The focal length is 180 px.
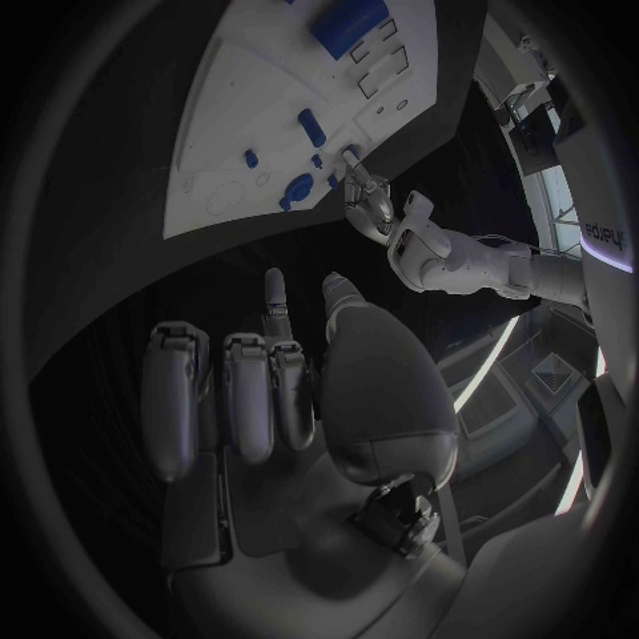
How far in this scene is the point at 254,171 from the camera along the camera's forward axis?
21.0 centimetres

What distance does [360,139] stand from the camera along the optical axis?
261 mm

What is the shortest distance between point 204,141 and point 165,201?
8.8 centimetres

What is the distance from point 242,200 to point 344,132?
0.18 metres

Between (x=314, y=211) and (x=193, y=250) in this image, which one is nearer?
(x=193, y=250)

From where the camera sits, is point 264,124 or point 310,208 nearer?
point 264,124

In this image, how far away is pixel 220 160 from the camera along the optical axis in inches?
5.62

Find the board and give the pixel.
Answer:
(253, 108)

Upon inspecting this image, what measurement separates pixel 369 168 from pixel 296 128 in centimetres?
35.0

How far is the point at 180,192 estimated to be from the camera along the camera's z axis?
152 mm

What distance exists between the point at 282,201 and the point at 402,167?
52.4cm

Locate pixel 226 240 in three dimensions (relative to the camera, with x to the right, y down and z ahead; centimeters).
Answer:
(-19.0, -13.5, 34.1)

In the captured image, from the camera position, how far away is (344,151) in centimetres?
27.2

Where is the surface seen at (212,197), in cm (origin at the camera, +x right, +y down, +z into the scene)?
(-14.2, -13.3, 20.0)

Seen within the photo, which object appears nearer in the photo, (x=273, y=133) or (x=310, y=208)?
(x=273, y=133)

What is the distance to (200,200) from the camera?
18.7 cm

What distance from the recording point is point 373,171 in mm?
458

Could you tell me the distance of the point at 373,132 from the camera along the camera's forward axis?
253 mm
